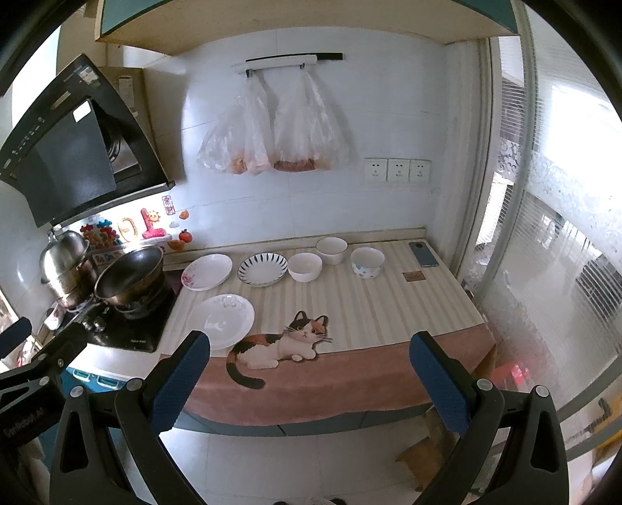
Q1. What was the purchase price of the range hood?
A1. The photo cannot show this.

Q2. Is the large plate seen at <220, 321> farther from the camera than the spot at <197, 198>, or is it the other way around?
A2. The spot at <197, 198>.

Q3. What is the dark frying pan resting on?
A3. On the stove

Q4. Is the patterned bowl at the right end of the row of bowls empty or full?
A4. Empty

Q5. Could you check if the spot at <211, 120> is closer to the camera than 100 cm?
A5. Yes.

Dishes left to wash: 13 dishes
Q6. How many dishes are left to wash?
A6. 13 dishes

